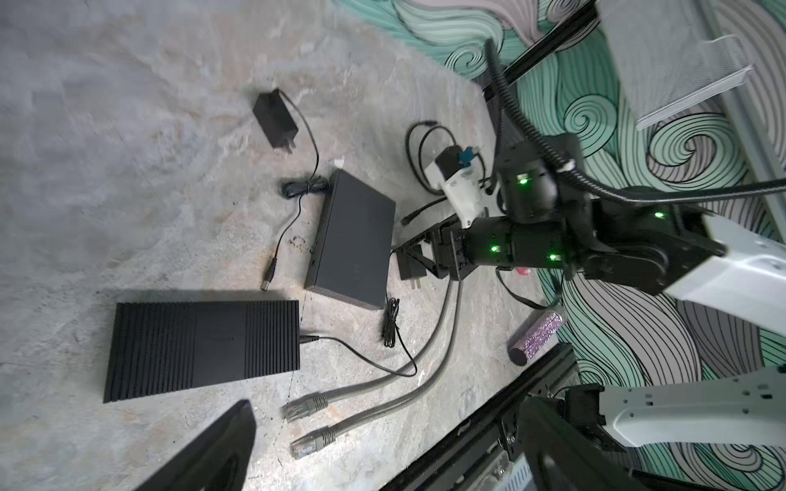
If the ribbed switch located at x=199, y=348 were picked up and set down at the grey switch located at x=353, y=237, it would have traveled across the image to the right.
Pushing the grey switch located at x=353, y=237 to the ribbed switch located at x=199, y=348 moves it, in depth from the camera, closer
The sideways direction that takes the gripper toward the thin lead is left.
Keeping the gripper fixed, to line up with it the plug would have to be pushed in this view to the right.
the on-screen vertical direction for getting the grey switch located at x=353, y=237 to the ribbed switch located at x=199, y=348 is down
In image terms, the vertical direction the grey switch located at x=353, y=237 must move to reach the plug is down.
